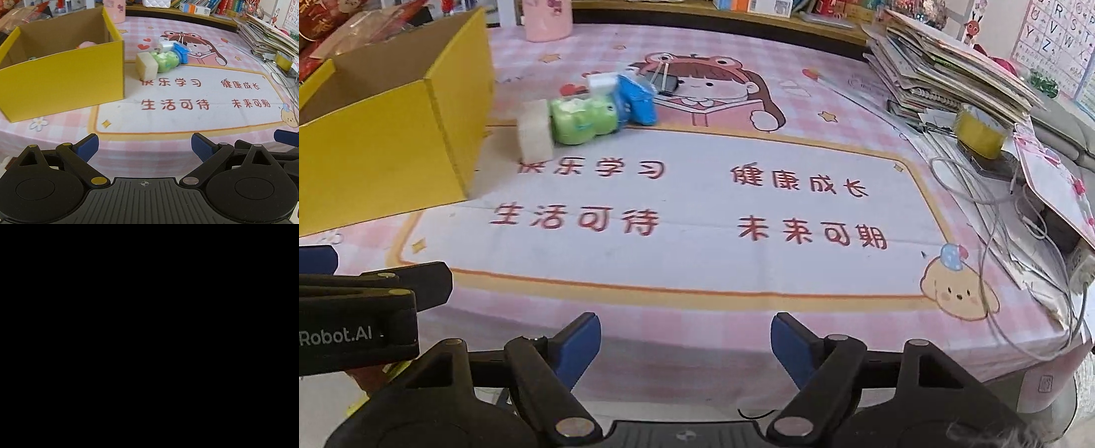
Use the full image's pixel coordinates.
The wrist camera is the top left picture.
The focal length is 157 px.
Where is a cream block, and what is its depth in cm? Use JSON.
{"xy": [146, 66], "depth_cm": 30.2}
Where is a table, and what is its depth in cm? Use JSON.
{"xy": [187, 120], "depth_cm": 26.9}
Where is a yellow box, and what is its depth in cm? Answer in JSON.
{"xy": [57, 82], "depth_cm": 21.4}
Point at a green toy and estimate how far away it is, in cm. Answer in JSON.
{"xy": [167, 61], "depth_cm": 33.4}
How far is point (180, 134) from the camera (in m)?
0.25
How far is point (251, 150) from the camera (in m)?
0.08
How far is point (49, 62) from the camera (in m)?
0.18
